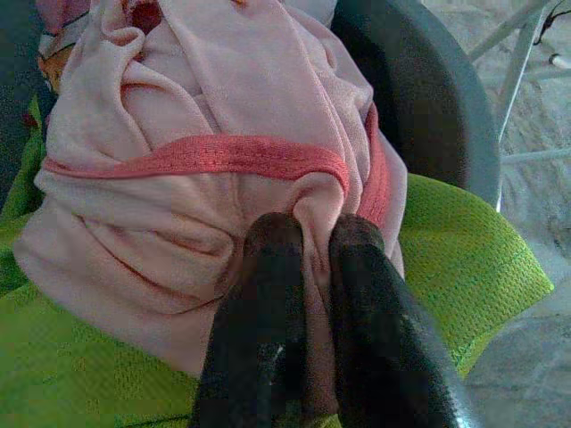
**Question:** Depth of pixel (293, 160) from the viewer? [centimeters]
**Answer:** Approximately 9.9 centimeters

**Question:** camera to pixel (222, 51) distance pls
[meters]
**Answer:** Approximately 0.122 meters

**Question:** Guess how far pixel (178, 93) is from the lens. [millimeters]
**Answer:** Approximately 114 millimeters

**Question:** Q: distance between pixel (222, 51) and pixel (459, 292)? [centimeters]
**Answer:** Approximately 10.6 centimeters

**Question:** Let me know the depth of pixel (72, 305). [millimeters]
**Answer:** Approximately 101 millimeters

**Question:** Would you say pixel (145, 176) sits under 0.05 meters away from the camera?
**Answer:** No

